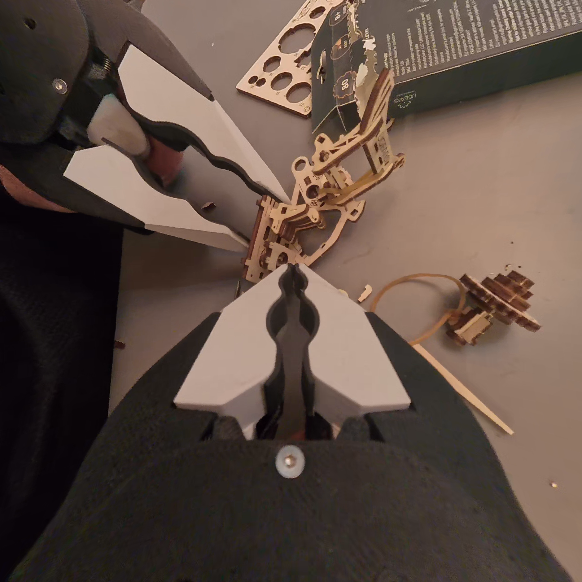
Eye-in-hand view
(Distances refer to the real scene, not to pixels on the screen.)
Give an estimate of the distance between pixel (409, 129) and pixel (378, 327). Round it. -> 15 centimetres
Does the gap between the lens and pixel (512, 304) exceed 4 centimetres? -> yes
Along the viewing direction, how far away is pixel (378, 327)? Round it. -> 9 centimetres
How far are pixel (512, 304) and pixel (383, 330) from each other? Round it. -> 6 centimetres
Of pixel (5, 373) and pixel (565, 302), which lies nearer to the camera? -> pixel (565, 302)
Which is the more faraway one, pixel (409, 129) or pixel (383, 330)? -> pixel (409, 129)
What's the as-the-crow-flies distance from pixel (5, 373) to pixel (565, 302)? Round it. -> 29 centimetres
